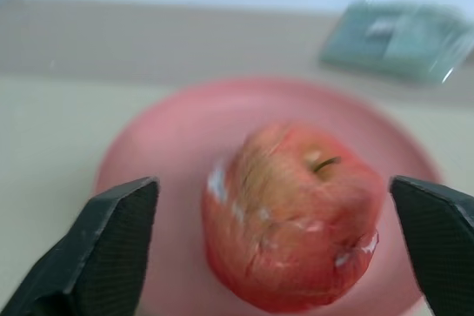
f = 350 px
Edge to edge, how wide is the pink-red apple at (291, 214)?
(1) 2.9in
(2) 12.6in
(3) 4.7in
(4) 7.7in
1
If I drew a straight line from the pink-red apple at (291, 214) to the pink plate at (183, 149), how long would it be?
(1) 14.5in
(2) 8.6in
(3) 5.2in
3
